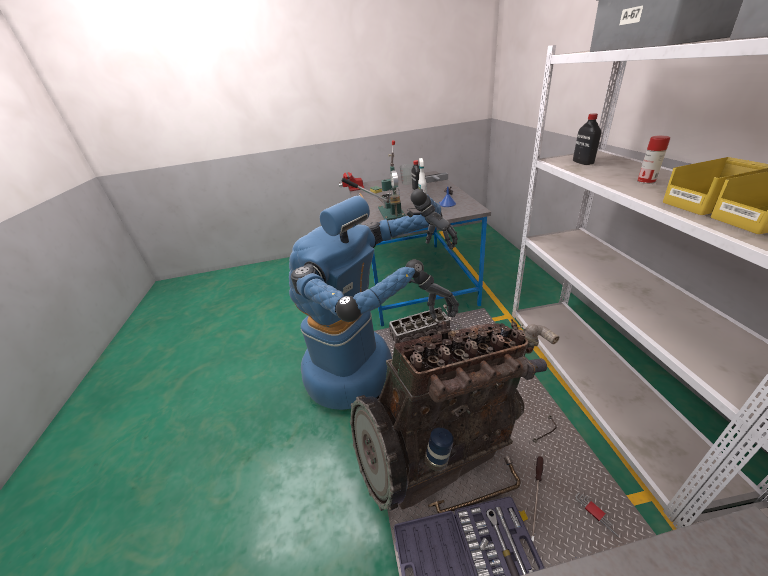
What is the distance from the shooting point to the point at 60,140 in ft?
8.672

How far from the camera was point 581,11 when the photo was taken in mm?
2049

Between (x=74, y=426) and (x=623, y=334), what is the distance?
11.611 ft

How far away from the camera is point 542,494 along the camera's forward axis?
4.836 ft

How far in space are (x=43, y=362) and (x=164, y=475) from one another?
1221 millimetres

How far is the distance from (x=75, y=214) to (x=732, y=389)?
400.9cm

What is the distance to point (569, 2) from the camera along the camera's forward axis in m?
2.125

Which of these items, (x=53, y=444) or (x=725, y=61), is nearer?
(x=725, y=61)

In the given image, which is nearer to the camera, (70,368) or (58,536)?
(58,536)

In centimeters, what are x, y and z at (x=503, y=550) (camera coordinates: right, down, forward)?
(46.4, 102.0, 129.9)

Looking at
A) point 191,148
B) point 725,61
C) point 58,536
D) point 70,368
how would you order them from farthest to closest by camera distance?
point 191,148
point 70,368
point 58,536
point 725,61

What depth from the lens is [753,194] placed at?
1073 millimetres

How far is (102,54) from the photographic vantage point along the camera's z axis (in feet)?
8.375

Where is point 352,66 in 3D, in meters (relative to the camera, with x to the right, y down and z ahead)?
(-0.273, -1.917, 2.893)

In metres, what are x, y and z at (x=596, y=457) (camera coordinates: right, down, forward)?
(1.004, 0.801, 1.580)

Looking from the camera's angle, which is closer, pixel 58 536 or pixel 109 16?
pixel 58 536

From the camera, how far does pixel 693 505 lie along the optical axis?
52.96 inches

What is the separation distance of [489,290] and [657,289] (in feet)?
4.214

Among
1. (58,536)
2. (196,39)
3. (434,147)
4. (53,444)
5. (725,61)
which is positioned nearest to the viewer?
(725,61)

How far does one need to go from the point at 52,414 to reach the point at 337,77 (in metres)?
3.243

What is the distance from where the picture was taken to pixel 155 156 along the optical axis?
296.9 centimetres

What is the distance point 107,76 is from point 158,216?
3.753ft

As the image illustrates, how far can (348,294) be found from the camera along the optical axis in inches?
65.33
